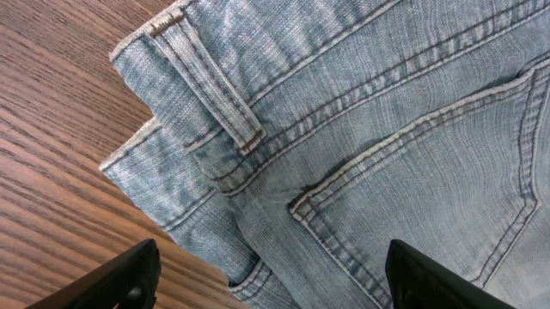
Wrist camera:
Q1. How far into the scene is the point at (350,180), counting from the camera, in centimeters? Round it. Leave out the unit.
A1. 13

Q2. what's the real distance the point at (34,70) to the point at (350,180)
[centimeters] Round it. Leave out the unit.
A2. 14

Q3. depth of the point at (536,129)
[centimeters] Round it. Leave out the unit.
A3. 14

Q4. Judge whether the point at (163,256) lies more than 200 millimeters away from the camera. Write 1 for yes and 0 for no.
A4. 0

